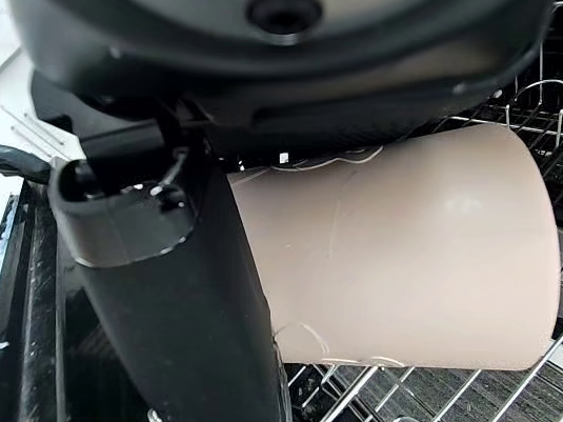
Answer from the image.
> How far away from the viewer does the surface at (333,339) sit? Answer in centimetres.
9 centimetres
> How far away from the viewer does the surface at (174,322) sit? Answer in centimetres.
6 centimetres
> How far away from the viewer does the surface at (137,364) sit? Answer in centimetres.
6 centimetres
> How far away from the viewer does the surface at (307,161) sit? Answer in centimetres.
9 centimetres
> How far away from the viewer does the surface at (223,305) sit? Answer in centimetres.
6 centimetres
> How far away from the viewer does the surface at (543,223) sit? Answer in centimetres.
8 centimetres
